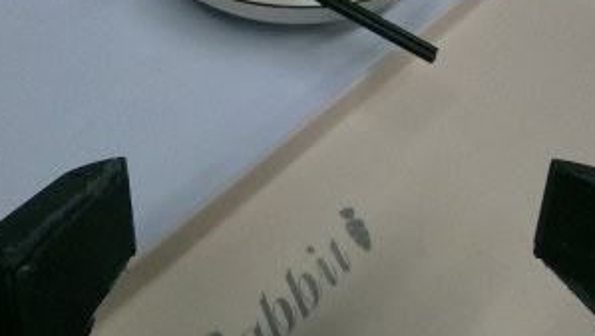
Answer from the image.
the tray at (472, 207) distance from lens:
193 millimetres.
the surface at (122, 223) distance from lens:
83 millimetres.
the surface at (52, 96) behind the surface at (422, 257) (depth):
41 millimetres.
the surface at (271, 84) depth estimate:
232 millimetres.
the surface at (16, 22) z distance from camera:
249 millimetres.
real distance the surface at (16, 22) to the tray at (472, 207):
270 millimetres.
Euclidean the surface at (52, 96)–the surface at (422, 257):
197 millimetres.
